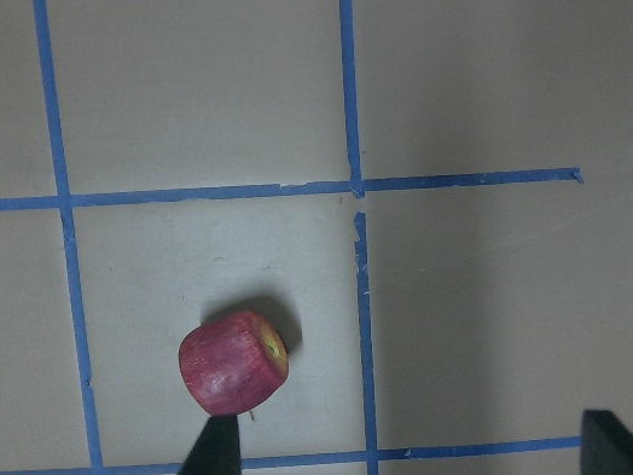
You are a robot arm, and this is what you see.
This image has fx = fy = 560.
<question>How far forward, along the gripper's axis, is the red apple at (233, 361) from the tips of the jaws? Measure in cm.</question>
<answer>25.6 cm</answer>
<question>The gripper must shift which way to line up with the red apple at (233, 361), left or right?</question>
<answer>left</answer>
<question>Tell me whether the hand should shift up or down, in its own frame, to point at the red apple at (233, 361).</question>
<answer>down</answer>
